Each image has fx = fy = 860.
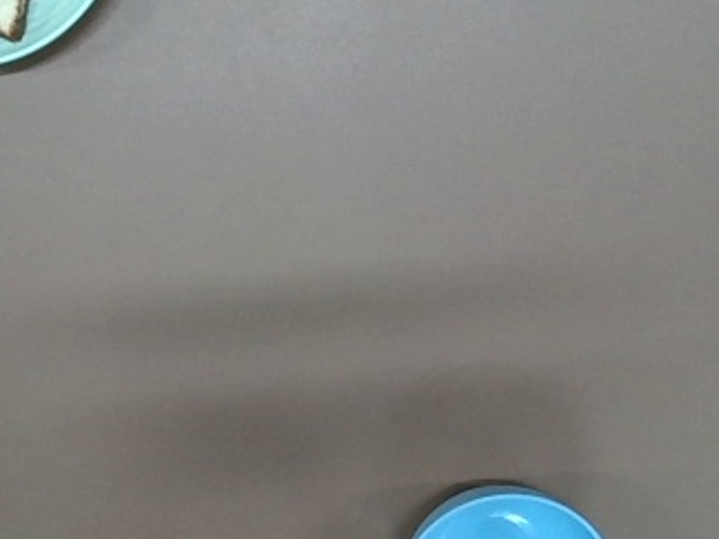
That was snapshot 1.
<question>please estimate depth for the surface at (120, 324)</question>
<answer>About 53.9 cm.</answer>
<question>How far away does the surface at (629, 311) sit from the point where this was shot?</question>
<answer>About 55.8 cm.</answer>
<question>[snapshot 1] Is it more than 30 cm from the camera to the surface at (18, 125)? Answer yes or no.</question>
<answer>Yes.</answer>
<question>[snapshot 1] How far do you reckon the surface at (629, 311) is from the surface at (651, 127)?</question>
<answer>About 11.5 cm.</answer>
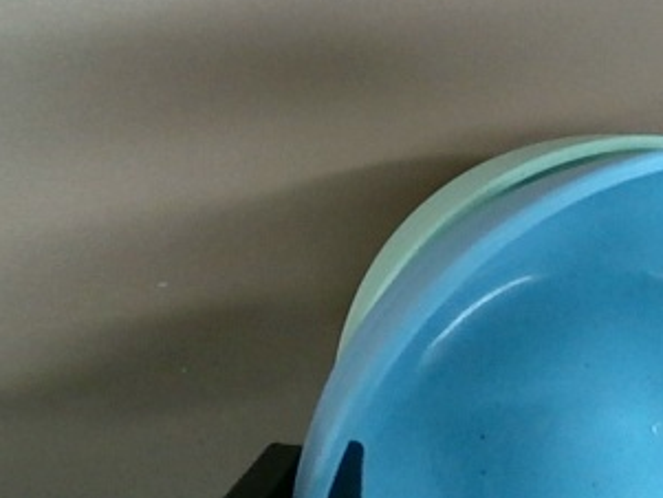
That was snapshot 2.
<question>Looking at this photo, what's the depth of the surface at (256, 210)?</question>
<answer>About 22.3 cm.</answer>
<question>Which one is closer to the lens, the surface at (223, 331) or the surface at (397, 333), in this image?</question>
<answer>The surface at (397, 333).</answer>
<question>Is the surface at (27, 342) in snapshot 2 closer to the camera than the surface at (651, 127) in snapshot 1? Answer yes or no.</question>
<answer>Yes.</answer>
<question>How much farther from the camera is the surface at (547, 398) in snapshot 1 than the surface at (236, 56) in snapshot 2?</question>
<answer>35.7 cm.</answer>
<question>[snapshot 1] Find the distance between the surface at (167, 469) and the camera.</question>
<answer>About 55.8 cm.</answer>
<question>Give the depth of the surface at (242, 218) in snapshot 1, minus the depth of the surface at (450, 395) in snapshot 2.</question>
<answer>33.6 cm.</answer>
